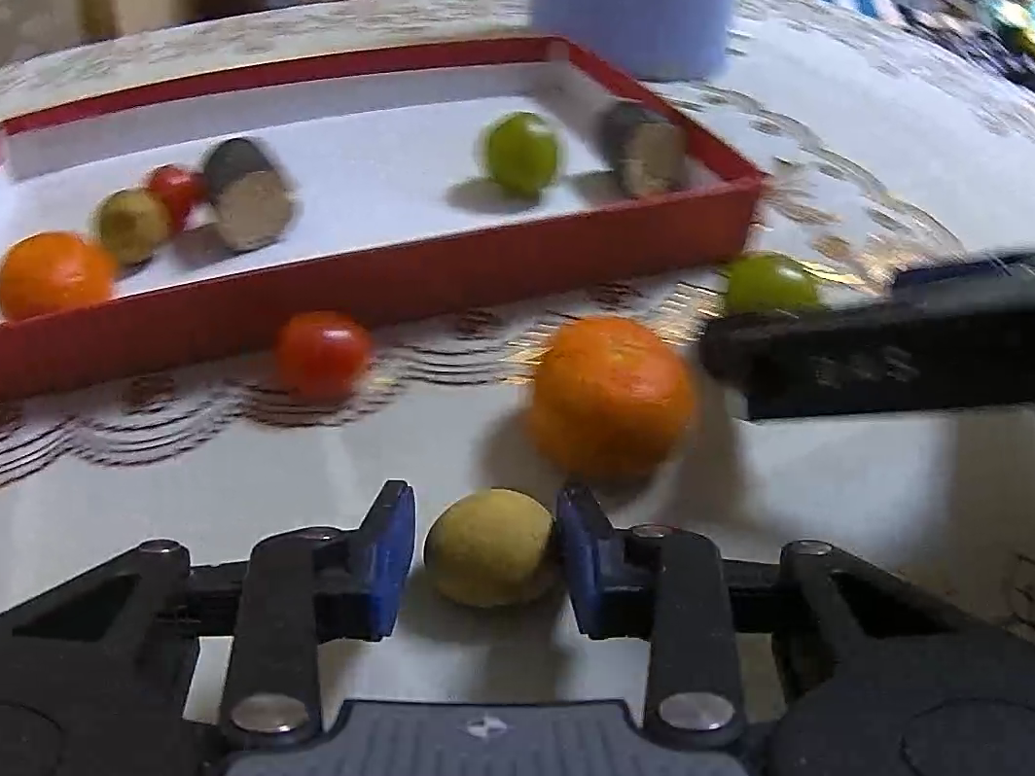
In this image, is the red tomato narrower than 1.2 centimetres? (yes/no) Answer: no
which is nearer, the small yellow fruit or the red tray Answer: the small yellow fruit
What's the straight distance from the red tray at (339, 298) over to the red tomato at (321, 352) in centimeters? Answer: 2.6 centimetres
